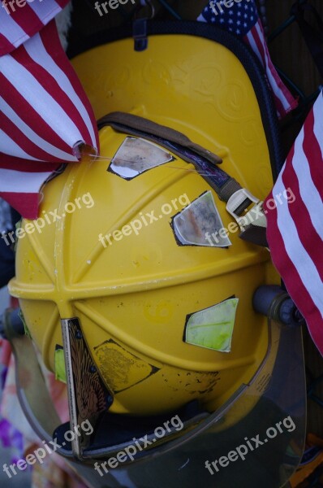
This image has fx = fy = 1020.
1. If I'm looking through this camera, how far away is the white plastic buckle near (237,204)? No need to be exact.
Roughly 39 inches from the viewpoint.
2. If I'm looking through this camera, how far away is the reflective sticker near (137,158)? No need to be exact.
Roughly 40 inches from the viewpoint.
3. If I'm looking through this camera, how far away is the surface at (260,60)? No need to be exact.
Roughly 43 inches from the viewpoint.
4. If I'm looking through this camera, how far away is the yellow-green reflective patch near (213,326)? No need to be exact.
Roughly 39 inches from the viewpoint.
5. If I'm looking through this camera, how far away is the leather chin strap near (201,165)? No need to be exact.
Roughly 41 inches from the viewpoint.
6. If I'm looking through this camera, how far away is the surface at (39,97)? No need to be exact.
Roughly 40 inches from the viewpoint.
